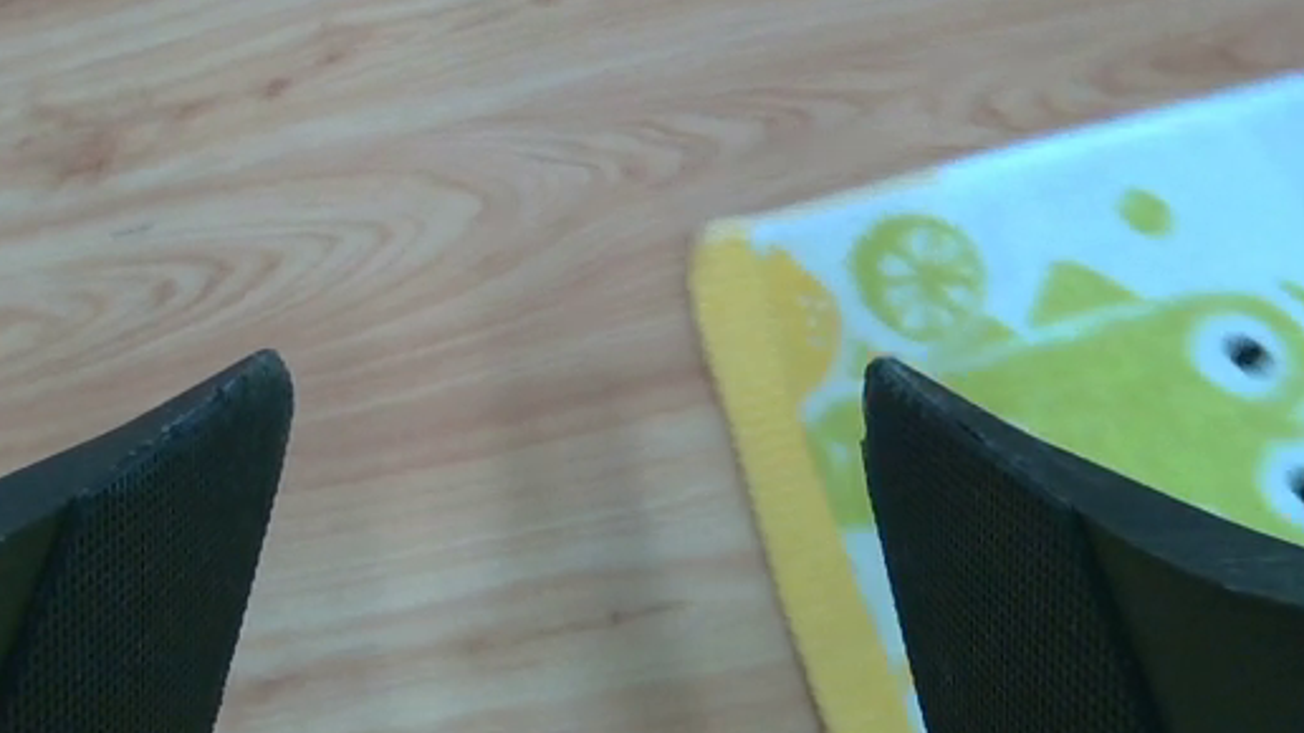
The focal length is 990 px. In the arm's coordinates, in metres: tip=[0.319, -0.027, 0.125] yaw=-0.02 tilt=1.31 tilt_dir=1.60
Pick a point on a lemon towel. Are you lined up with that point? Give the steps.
Lemon towel: at (1138, 286)
Going straight down, the gripper lands at: (650, 534)
Offset right in the image ≈ 0.132 m
Offset up in the image ≈ 0.062 m
Image right, in the arm's axes = (cos(yaw), sin(yaw)) = (cos(-0.02), sin(-0.02)) = (1.000, -0.020)
Image up, in the arm's axes = (-sin(yaw), cos(yaw)) = (0.020, 1.000)
Move = offset right × image right + offset up × image up = 0.132 × (1.000, -0.020) + 0.062 × (0.020, 1.000) = (0.133, 0.059) m
Target = tip + move = (0.319, -0.027) + (0.133, 0.059) = (0.452, 0.032) m
Distance to move = √(0.133² + 0.059²) = 0.145 m
Lined up (within 0.02 m)? 0.145 ≥ 0.02, so no
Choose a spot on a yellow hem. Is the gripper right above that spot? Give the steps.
Yellow hem: at (863, 719)
Going straight down, the gripper lands at: (650, 534)
Offset right in the image ≈ 0.049 m
Offset up in the image ≈ -0.044 m
Image right, in the arm's axes = (cos(yaw), sin(yaw)) = (cos(-0.02), sin(-0.02)) = (1.000, -0.020)
Image up, in the arm's axes = (-sin(yaw), cos(yaw)) = (0.020, 1.000)
Move = offset right × image right + offset up × image up = 0.049 × (1.000, -0.020) + (-0.044) × (0.020, 1.000) = (0.048, -0.045) m
Target = tip + move = (0.319, -0.027) + (0.048, -0.045) = (0.367, -0.072) m
Distance to move = √(0.048² + (-0.045)²) = 0.066 m
Lined up (within 0.02 m)? 0.066 ≥ 0.02, so no
